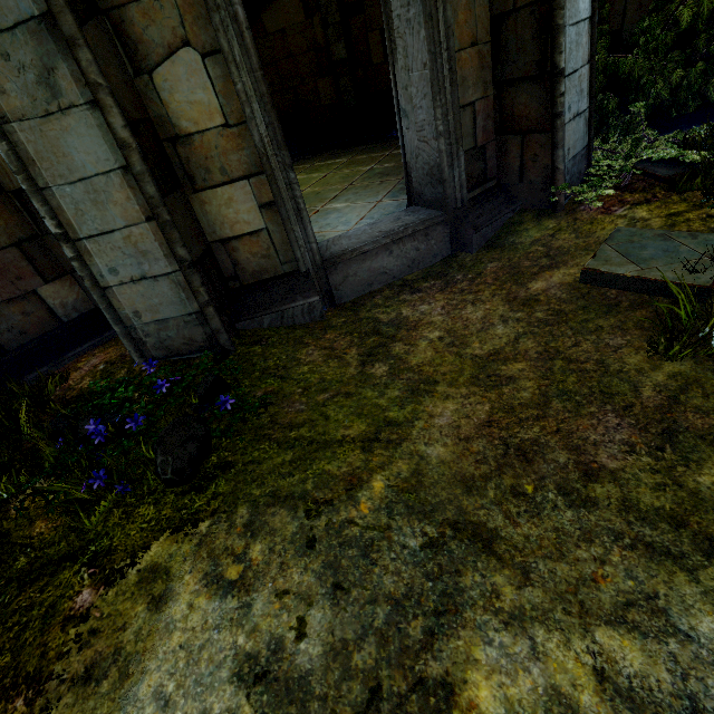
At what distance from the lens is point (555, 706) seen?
4.09ft

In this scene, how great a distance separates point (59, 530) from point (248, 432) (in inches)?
47.9

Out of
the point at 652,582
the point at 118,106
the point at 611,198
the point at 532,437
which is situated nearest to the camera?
the point at 652,582

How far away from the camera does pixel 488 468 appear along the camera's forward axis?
6.74 ft

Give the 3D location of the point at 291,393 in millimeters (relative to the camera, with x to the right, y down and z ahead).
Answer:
(-511, 284, 2797)

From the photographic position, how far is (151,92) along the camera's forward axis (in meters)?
2.88

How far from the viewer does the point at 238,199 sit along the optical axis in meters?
3.38

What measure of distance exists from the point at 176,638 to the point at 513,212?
4.95 meters

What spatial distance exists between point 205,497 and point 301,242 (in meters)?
2.53

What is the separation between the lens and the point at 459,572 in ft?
5.32

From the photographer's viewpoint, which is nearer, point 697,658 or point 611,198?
point 697,658

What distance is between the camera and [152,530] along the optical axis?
6.64 ft

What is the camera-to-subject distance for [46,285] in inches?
153

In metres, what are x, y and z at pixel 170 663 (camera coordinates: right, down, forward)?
(-0.79, 1.30, 1.51)

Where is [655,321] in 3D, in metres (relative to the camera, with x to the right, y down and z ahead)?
(2.20, -0.26, 2.63)

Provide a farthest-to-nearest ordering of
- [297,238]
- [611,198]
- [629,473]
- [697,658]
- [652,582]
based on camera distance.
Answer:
[611,198] → [297,238] → [629,473] → [652,582] → [697,658]

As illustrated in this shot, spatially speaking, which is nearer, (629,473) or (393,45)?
(629,473)

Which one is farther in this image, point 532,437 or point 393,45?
point 393,45

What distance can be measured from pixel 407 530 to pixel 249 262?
301 cm

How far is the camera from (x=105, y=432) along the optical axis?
2.47m

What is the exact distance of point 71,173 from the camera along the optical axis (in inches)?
102

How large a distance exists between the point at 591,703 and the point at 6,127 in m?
4.43

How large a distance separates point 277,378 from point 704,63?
6.37 m
